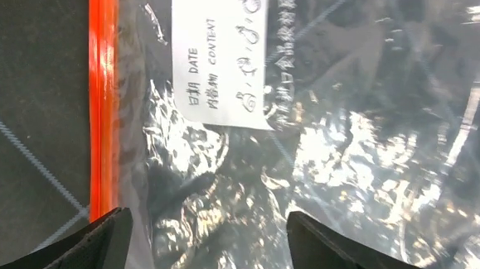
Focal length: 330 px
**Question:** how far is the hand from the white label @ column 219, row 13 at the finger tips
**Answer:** 0.107 meters

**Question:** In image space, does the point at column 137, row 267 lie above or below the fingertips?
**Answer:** below

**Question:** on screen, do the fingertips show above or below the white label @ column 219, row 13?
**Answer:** below

